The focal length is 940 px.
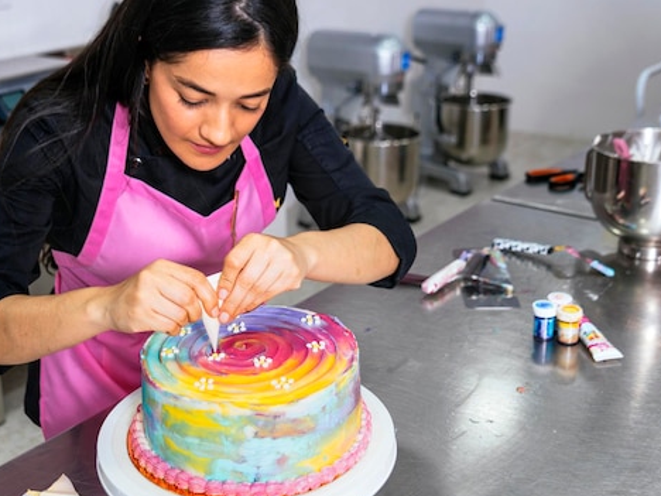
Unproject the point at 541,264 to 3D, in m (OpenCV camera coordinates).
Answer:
(0.40, 0.03, 1.77)

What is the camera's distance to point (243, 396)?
1.00 meters

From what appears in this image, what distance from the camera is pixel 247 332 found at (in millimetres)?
1175

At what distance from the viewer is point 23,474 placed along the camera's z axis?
1.13 metres

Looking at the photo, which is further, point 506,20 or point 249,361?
point 506,20

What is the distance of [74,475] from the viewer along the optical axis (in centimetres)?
113

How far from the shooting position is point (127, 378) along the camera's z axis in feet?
4.90

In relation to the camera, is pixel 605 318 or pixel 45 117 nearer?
pixel 45 117

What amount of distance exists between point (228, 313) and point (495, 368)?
463mm

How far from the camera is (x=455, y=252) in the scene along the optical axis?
1.81 metres

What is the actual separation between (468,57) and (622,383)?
3217 millimetres

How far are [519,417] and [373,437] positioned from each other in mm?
278

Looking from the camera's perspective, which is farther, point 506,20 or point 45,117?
point 506,20

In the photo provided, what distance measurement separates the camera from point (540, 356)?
144cm

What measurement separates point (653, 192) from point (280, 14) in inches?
32.5

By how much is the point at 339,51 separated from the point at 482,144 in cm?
96

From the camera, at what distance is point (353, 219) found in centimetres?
147

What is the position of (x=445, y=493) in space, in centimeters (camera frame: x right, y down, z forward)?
(14, 29, 111)

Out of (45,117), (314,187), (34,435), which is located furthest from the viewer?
(34,435)

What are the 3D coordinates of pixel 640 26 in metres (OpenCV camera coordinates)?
(1.62, -1.16, 4.97)

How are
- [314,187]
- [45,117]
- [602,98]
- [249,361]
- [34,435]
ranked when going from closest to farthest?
[249,361]
[45,117]
[314,187]
[34,435]
[602,98]

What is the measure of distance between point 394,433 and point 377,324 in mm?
382

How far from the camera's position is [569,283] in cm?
170
